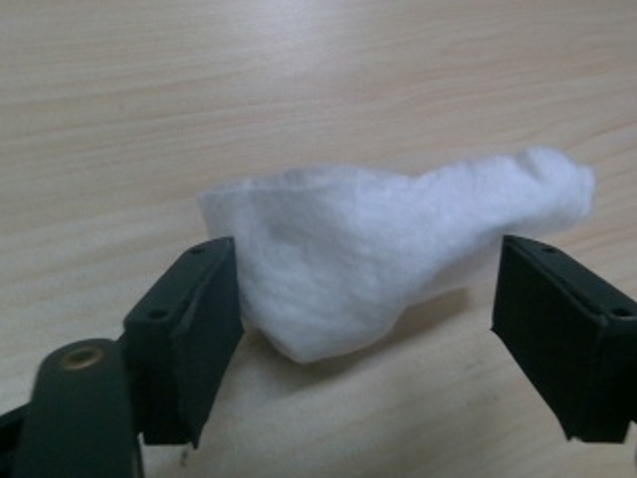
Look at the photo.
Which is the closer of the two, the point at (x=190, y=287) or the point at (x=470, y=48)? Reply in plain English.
the point at (x=190, y=287)
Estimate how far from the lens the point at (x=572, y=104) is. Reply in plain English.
Roughly 19.1cm from the viewpoint.
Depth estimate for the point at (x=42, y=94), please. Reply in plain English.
The point at (x=42, y=94) sits about 14.2cm away.
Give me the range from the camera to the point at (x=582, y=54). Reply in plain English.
Estimated at 20.9cm.
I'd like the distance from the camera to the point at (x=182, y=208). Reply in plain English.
It's about 13.4cm away.
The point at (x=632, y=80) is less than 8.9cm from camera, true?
No.
